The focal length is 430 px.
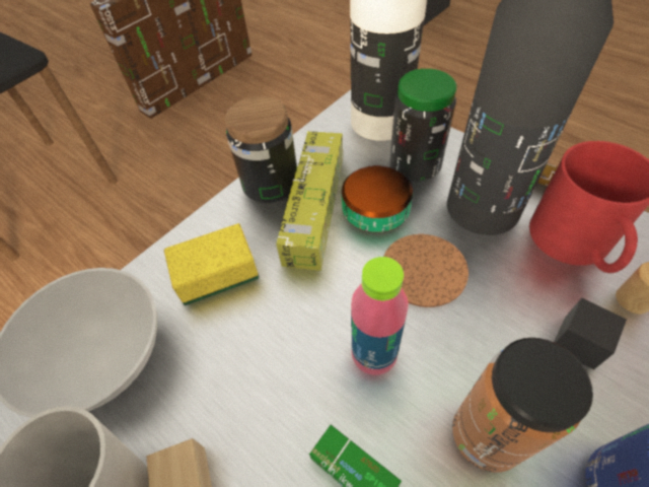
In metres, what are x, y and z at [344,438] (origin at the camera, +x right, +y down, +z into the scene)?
(0.017, 0.163, 0.363)

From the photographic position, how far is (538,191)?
21.43 inches

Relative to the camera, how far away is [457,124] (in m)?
1.589

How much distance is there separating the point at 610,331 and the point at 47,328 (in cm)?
54.2

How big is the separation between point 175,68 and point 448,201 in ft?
4.890

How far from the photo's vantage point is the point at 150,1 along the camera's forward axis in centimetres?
146.9

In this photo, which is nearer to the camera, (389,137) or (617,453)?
(617,453)

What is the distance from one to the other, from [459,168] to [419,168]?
0.074 m

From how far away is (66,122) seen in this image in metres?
1.720

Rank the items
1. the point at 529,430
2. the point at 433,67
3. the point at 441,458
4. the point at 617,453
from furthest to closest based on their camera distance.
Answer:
the point at 433,67
the point at 441,458
the point at 617,453
the point at 529,430

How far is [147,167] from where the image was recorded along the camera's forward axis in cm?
153.7

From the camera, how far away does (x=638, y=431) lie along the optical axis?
0.305 metres

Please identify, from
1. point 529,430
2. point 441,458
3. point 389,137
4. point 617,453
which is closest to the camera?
point 529,430

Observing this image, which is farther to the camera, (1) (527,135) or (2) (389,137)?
(2) (389,137)

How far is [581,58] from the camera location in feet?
1.090

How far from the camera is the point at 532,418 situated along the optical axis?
0.253m

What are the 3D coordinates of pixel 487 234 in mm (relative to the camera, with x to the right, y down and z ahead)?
(190, -10, 508)

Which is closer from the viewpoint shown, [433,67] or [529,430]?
[529,430]

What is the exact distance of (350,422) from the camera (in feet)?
1.287

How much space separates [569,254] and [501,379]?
263mm

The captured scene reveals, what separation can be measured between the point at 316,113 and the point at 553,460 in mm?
1490

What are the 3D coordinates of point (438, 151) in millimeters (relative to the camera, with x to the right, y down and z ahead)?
(138, -111, 525)

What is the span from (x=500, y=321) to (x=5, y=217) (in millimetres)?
1585
